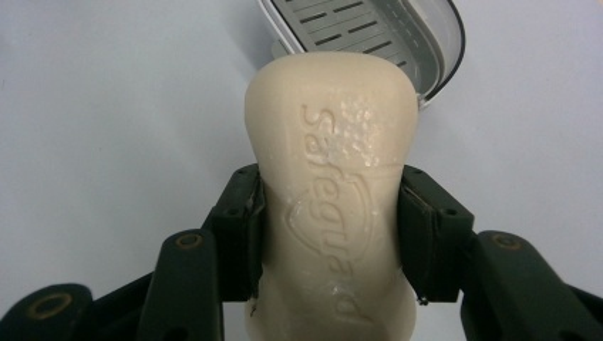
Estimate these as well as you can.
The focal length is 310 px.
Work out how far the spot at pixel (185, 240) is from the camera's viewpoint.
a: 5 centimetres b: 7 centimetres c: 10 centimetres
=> b: 7 centimetres
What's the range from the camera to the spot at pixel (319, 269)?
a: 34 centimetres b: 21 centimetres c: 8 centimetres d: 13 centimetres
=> c: 8 centimetres
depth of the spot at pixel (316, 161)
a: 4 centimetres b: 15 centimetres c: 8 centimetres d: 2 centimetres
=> c: 8 centimetres
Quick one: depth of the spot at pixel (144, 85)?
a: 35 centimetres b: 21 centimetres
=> b: 21 centimetres
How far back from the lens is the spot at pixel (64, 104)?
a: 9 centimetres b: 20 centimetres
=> b: 20 centimetres
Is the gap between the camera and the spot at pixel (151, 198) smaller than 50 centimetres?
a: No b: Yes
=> b: Yes
